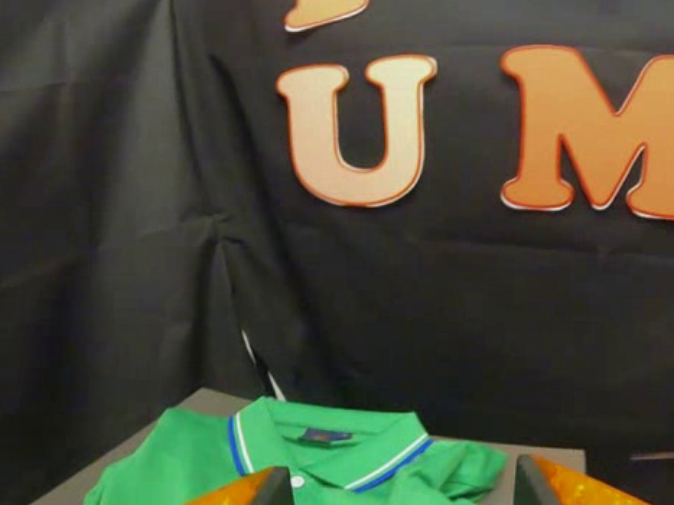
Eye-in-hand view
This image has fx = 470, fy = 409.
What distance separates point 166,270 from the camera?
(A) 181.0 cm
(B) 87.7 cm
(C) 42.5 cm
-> B
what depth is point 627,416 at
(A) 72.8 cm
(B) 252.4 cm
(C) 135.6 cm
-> A
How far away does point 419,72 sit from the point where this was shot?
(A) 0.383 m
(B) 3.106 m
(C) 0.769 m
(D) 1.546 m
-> C
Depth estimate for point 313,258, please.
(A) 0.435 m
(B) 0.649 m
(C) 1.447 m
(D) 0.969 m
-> D
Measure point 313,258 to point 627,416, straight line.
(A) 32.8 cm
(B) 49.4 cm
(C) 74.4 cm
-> C
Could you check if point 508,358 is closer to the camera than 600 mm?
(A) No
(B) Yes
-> A
